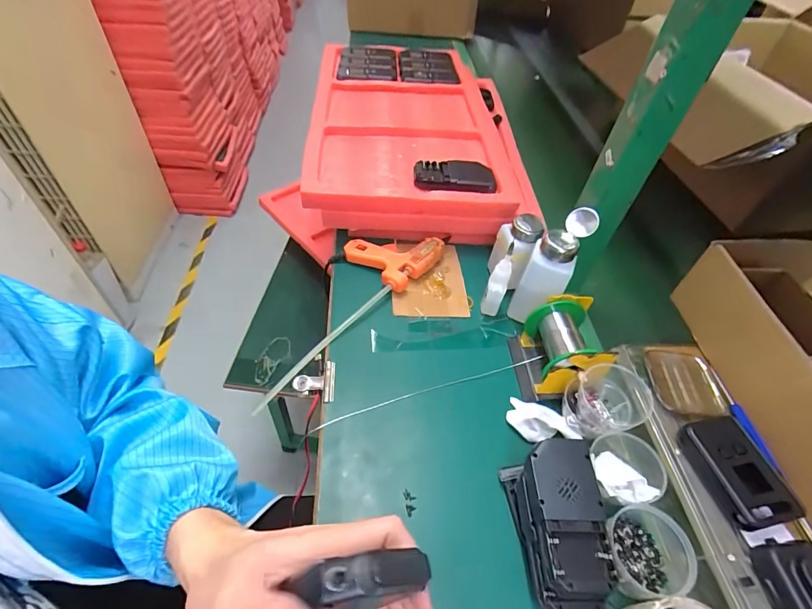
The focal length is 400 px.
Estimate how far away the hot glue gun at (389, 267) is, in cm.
58.0
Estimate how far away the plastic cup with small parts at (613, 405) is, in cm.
41.3
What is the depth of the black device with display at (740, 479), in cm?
34.5
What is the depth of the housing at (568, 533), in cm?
33.8
